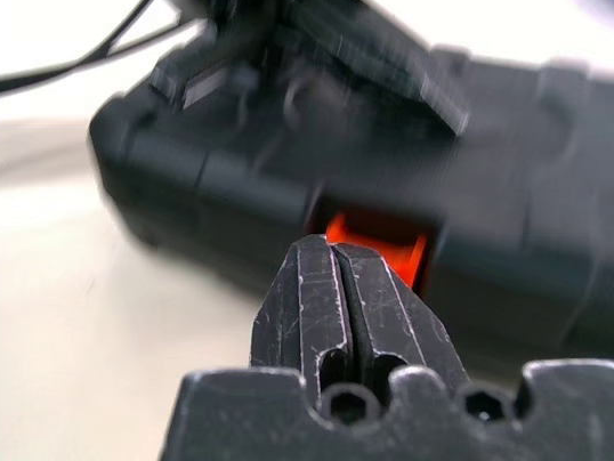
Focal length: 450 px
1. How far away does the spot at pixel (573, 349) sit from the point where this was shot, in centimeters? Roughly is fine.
12 centimeters
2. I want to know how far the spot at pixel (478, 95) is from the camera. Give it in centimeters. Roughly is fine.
17 centimeters
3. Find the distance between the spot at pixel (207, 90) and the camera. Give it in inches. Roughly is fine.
7 inches
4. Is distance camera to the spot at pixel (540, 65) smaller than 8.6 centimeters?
no
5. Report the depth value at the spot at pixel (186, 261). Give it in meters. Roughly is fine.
0.19 meters
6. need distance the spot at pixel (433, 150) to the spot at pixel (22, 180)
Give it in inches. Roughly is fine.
8 inches
